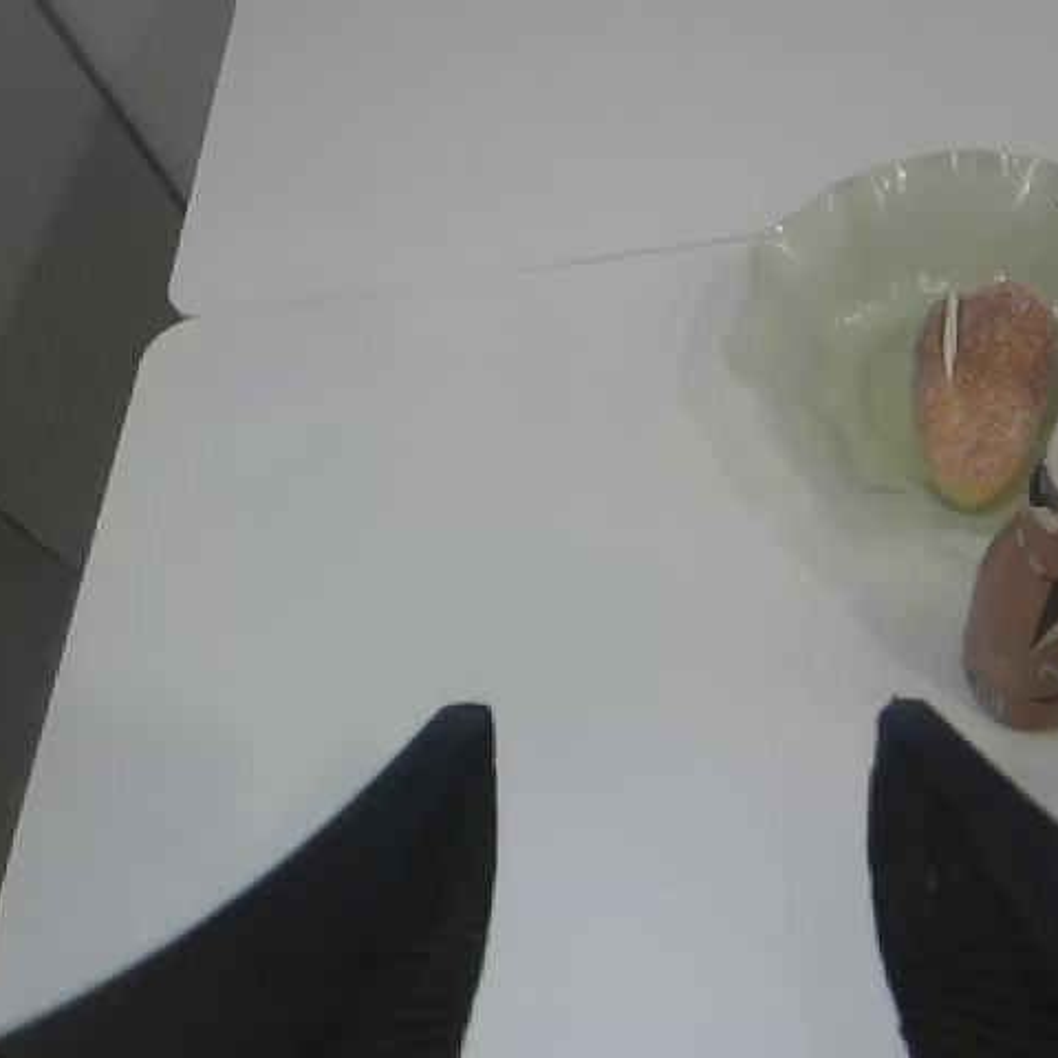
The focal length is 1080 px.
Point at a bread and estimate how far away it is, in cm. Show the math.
Location: (979, 413)
Edges: (985, 287), (985, 501)
Size in pixels = 501 - 287 = 214 px
True size: about 9.9 cm
Distance = focal length * true size / size in pixels = 1080 * 9.9 / 214 = 50.0 cm
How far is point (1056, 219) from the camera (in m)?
0.54
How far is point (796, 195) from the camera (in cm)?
62.5
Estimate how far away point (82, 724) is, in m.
0.50
